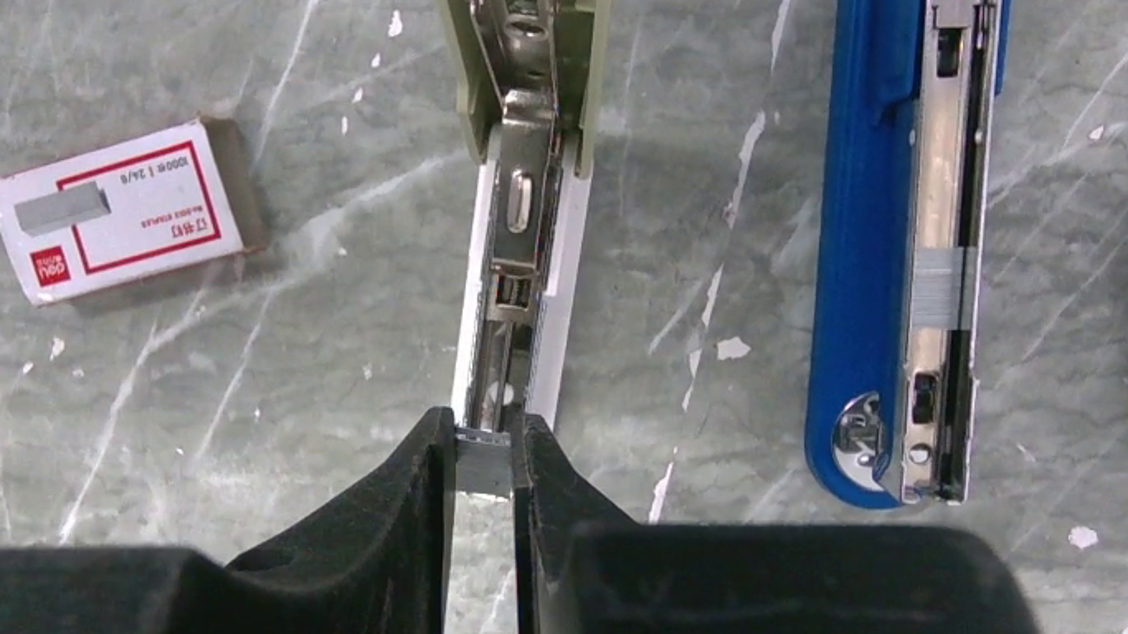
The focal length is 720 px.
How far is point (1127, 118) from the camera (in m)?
0.180
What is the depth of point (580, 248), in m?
0.195
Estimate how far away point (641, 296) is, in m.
0.202
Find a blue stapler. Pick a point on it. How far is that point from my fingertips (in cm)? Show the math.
Where the fingertips would meet: pixel (487, 435), depth: about 14.9 cm
Blue stapler: pixel (922, 0), depth: about 15.7 cm
Forward = object depth - fingertip depth = 15.7 - 14.9 = 0.8 cm
Right of the fingertips: about 9.6 cm
Down from the fingertips: about -9.5 cm
Total distance = sqrt(forward^2 + right^2 + down^2) = sqrt(0.8^2 + 9.6^2 + (-9.5)^2) = 13.5 cm
